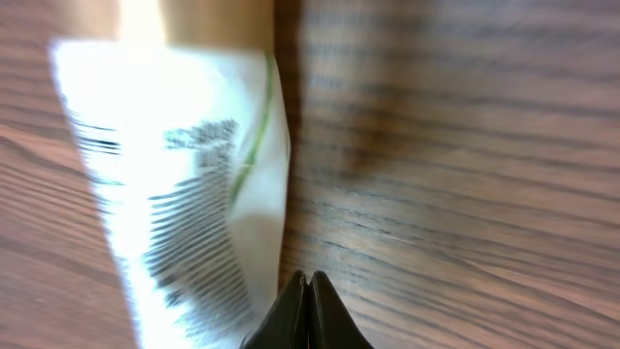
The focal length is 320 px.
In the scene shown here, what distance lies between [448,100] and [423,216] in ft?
0.136

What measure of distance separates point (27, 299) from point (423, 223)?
245 mm

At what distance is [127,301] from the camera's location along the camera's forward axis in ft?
0.577

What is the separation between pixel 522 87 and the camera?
0.088 metres

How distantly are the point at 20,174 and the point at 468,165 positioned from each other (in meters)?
0.194

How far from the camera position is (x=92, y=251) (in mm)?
163

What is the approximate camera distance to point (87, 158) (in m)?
0.134

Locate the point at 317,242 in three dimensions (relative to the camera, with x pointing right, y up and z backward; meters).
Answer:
(0.004, -0.028, -0.127)

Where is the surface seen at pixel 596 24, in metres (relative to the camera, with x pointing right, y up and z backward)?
(0.073, 0.037, -0.078)

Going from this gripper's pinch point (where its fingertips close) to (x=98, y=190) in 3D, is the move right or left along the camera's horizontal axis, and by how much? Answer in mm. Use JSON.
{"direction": "left", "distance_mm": 95}

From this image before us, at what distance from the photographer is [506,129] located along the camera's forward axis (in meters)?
0.093

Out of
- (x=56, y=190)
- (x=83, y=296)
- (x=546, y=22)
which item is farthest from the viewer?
(x=83, y=296)

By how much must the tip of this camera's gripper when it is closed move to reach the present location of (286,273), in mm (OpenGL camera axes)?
(-9, -10, -44)

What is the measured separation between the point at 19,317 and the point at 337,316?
0.846 feet

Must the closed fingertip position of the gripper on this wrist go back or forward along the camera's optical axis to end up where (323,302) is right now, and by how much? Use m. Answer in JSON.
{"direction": "back", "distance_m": 0.023}

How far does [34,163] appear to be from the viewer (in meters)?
0.143

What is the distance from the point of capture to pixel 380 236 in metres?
0.119

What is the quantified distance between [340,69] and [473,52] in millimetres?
37

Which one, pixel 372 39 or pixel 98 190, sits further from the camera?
pixel 98 190

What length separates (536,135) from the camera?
92mm

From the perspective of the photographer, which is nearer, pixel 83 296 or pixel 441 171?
pixel 441 171

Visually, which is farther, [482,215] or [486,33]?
[482,215]

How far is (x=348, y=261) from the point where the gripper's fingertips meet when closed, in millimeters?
37

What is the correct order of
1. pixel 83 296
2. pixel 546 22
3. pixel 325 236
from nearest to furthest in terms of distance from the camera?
1. pixel 546 22
2. pixel 325 236
3. pixel 83 296

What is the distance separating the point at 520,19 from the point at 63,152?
0.571ft

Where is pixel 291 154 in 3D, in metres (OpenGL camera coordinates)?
(-0.006, 0.007, -0.112)

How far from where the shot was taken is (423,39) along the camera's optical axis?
0.088 meters
